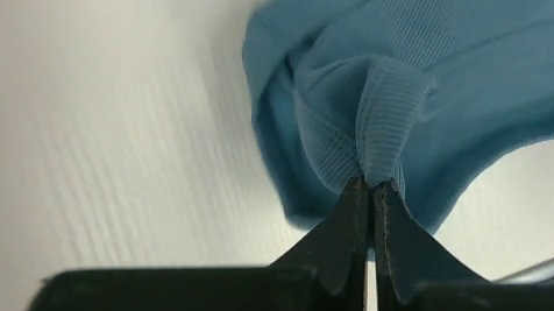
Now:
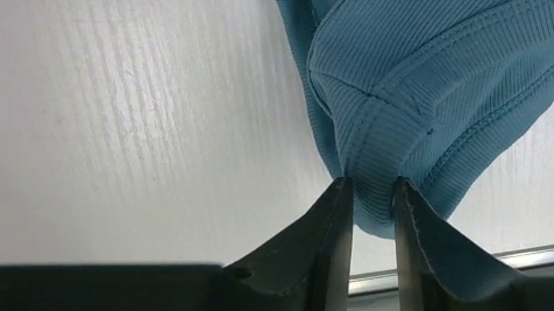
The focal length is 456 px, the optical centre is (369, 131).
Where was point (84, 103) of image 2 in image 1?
[97, 224]
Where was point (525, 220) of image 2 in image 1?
[487, 257]
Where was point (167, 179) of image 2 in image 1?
hidden
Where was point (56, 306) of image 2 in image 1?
on the gripper
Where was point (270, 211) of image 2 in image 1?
hidden
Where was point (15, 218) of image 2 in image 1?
out of view
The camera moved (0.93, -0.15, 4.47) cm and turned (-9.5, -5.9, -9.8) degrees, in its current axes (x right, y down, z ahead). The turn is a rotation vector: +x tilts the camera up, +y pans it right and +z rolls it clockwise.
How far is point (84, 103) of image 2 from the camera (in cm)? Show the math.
In image 1: (97, 224)
Lens distortion: small
Corrected for the turn = (97, 224) rotated by (9.5, 5.9, 9.8) degrees = (155, 104)
Parallax in x = 155 - 84 = 71 px
Pixels from centre = 155 - 369 = -214 px
Depth = (focal length * move right - pixels from centre * move ahead) / parallax = (456 * 0.93 - (-214) * 4.47) / 71 = (424.08 - (-956.58)) / 71 = 1380.66 / 71 = 19.4 cm
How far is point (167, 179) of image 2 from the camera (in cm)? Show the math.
In image 1: hidden, so can't triangulate
Estimated depth ~ 21.0 cm
